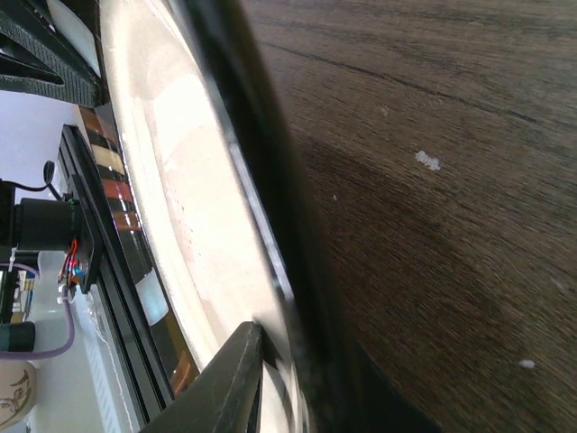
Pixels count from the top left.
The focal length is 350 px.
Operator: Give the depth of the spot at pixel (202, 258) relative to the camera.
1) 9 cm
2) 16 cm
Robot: 2
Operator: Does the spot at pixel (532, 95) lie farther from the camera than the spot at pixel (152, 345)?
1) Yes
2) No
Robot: 2
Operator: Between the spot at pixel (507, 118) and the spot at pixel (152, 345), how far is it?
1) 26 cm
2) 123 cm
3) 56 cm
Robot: 1
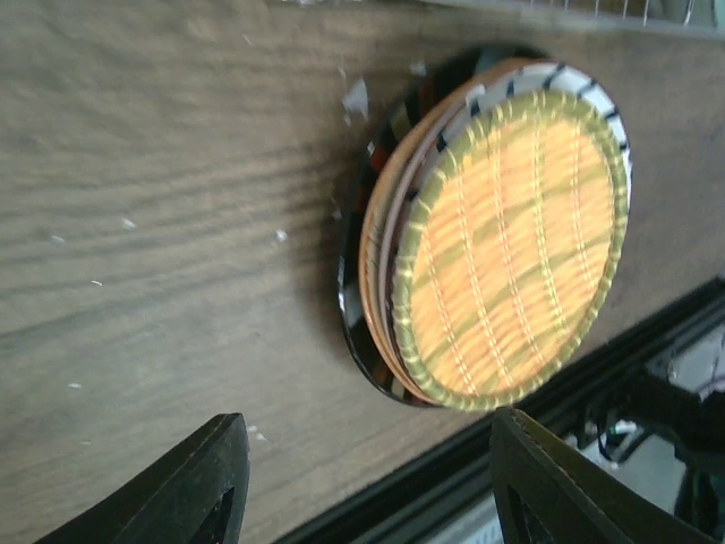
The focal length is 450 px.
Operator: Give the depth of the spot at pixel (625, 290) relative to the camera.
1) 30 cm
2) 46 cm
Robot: 2
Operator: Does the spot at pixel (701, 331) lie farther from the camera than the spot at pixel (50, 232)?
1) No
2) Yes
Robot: 2
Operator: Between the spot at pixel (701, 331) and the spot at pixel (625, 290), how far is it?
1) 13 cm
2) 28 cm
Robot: 2
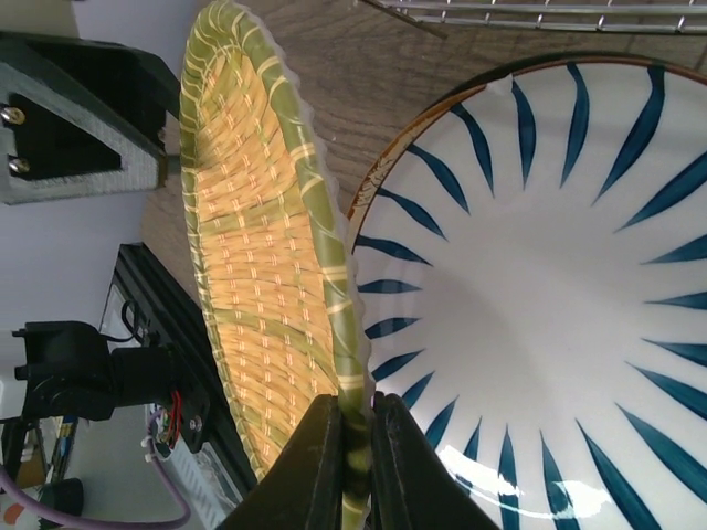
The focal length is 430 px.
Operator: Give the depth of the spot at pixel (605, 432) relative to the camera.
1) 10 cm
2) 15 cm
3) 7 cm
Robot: 2
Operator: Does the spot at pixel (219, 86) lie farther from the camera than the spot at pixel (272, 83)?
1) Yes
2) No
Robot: 1
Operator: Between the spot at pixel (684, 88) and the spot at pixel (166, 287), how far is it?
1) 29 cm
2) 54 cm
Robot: 2
